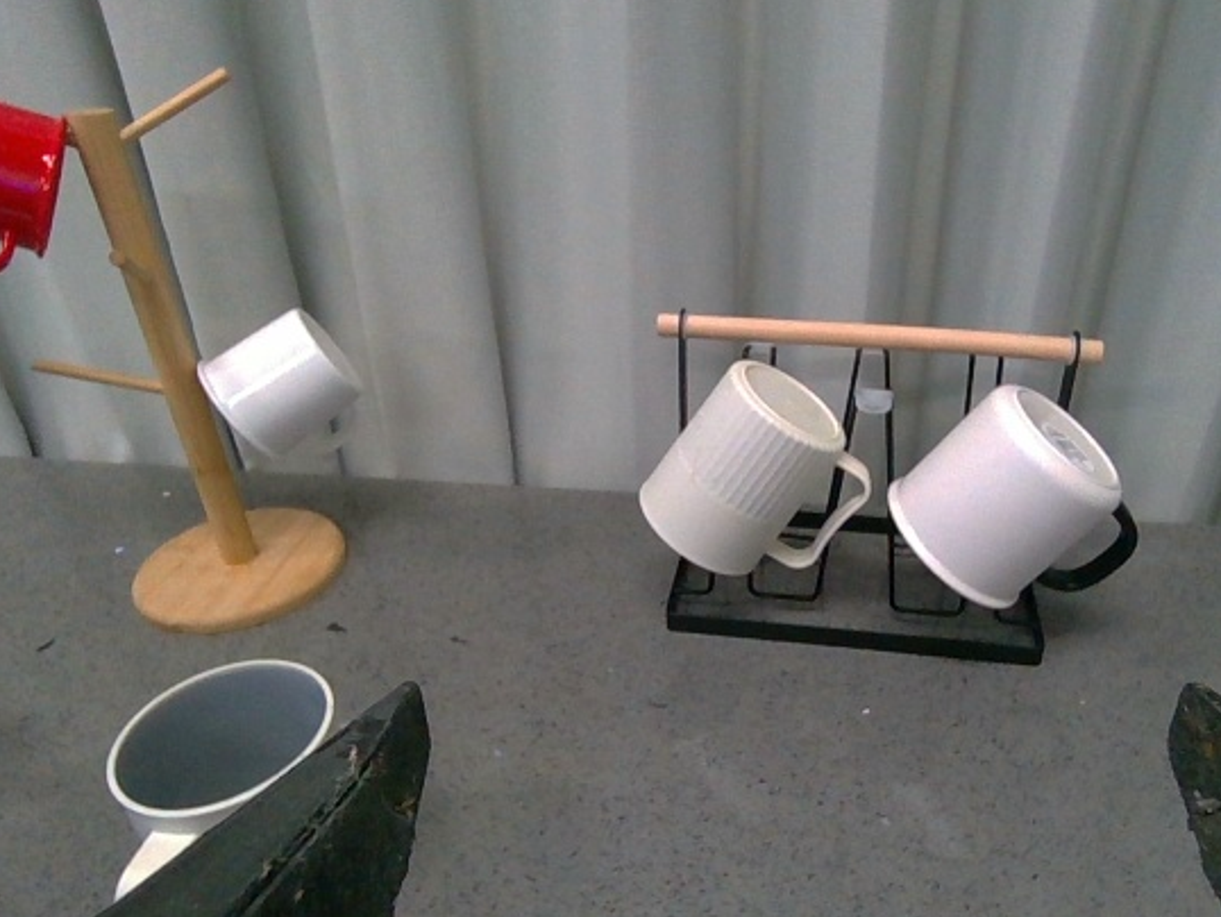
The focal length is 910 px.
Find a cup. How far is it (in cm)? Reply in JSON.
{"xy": [763, 441], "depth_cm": 46.5}
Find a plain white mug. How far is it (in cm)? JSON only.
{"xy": [1015, 486], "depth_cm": 44.7}
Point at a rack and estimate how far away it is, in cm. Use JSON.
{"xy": [870, 595], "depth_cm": 58.3}
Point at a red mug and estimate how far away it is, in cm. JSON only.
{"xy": [21, 141], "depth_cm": 43.0}
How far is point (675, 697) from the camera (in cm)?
50.5
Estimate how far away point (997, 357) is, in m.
0.530
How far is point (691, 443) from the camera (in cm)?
49.5
